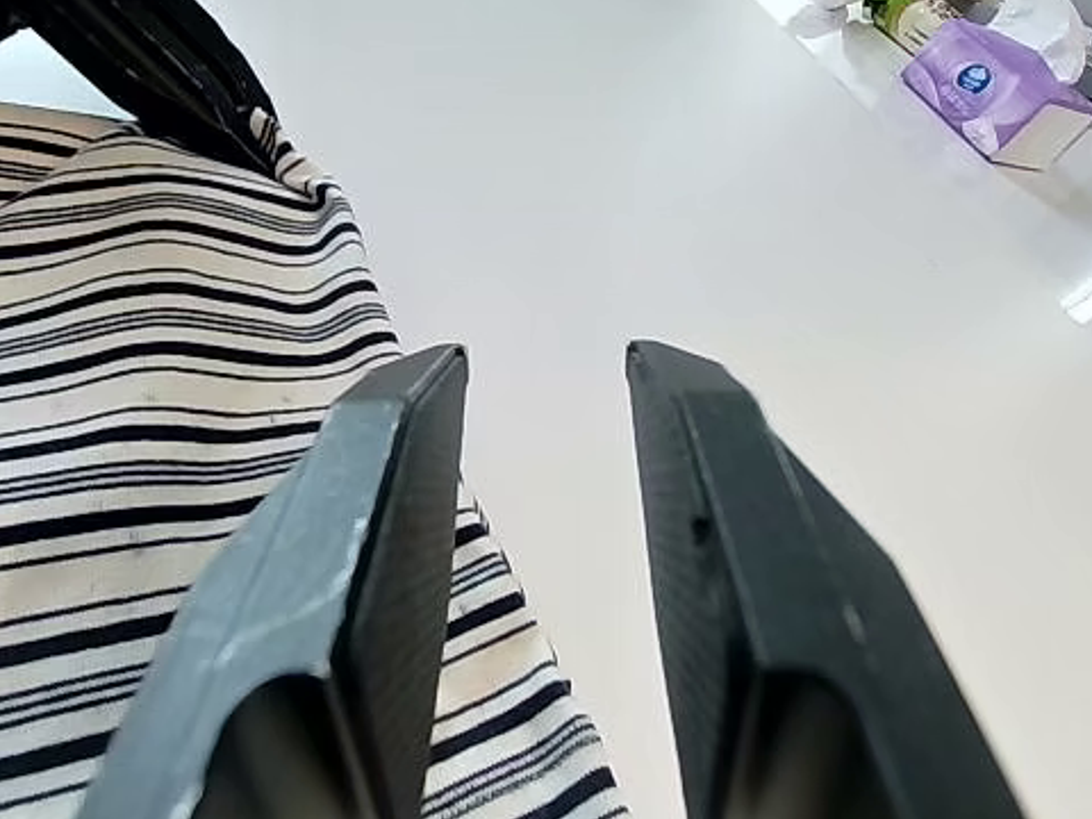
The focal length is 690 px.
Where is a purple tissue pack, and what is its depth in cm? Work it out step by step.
Pixel: (981, 78)
Endpoints: (936, 37), (1062, 152)
Apparent span = √((1062 - 936)² + (152 - 37)²) = 171 px
Physical span ≈ 14.7 cm
Depth = focal length · physical span / apparent span = 690 · 14.7 / 171 = 59.3 cm
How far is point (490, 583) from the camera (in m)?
0.187
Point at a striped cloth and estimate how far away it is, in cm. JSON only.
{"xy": [101, 328], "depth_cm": 18.7}
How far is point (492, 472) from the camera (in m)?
0.210
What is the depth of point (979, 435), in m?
0.322
